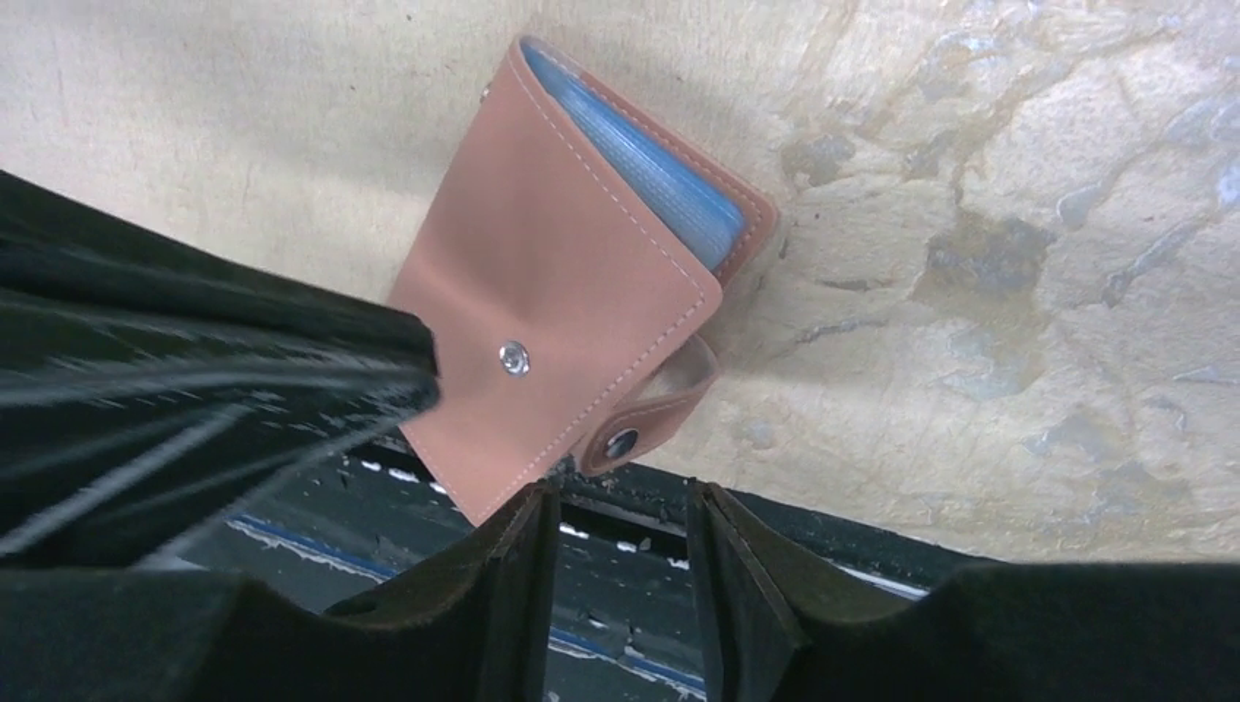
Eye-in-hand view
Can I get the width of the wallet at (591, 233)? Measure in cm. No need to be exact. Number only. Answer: 9
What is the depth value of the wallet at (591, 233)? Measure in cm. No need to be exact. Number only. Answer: 14
